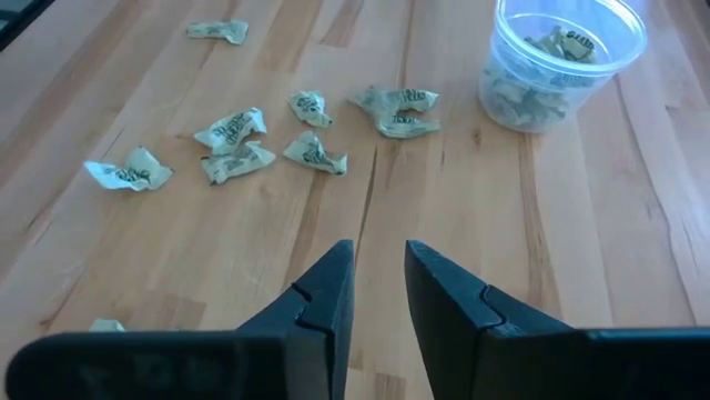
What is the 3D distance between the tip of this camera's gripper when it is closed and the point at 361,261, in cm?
14.0

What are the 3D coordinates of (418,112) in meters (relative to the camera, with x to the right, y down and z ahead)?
(0.058, -0.075, 0.318)

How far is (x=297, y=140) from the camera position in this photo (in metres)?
0.290

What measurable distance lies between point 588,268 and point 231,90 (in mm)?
318

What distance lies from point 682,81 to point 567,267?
26.4cm

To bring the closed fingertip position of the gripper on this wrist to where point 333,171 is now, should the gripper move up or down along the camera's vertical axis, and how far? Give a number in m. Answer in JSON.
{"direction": "up", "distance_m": 0.039}

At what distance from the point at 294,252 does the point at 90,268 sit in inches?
5.27

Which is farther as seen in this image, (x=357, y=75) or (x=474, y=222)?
(x=357, y=75)

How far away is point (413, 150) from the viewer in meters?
0.297

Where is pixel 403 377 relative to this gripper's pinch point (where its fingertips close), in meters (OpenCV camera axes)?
(0.020, 0.087, 0.103)

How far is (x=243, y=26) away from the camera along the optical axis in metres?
0.366

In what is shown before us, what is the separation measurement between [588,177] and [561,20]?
0.132 m

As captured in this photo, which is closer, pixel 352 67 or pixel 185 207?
pixel 185 207

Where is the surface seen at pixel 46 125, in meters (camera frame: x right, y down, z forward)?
(-0.252, -0.060, 0.294)

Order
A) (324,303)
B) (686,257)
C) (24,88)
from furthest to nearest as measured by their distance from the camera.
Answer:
(24,88), (686,257), (324,303)

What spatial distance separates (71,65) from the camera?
0.330 meters

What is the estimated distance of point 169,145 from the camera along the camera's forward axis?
0.289 meters

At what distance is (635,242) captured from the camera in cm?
26.4

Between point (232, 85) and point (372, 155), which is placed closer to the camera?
point (372, 155)

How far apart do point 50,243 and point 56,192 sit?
0.138ft

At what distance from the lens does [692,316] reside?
239mm

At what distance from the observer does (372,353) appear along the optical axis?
8.58 inches

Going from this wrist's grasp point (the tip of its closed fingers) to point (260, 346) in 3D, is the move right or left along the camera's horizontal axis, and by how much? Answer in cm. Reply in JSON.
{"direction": "left", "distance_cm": 2.0}

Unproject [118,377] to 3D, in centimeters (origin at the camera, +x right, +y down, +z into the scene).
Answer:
(-2.4, 1.8, 3.7)

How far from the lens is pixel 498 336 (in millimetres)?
55

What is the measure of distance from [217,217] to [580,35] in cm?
32.1

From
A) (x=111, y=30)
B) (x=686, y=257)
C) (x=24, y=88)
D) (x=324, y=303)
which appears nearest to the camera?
(x=324, y=303)
